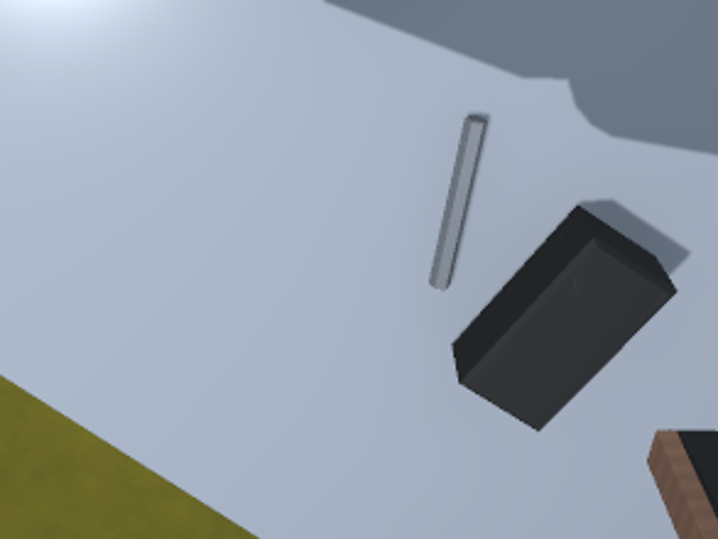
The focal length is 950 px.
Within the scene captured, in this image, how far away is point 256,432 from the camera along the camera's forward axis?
0.968 ft

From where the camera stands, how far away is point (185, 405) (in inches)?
11.41

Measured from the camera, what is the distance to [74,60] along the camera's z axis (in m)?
0.23

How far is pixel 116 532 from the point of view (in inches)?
50.70
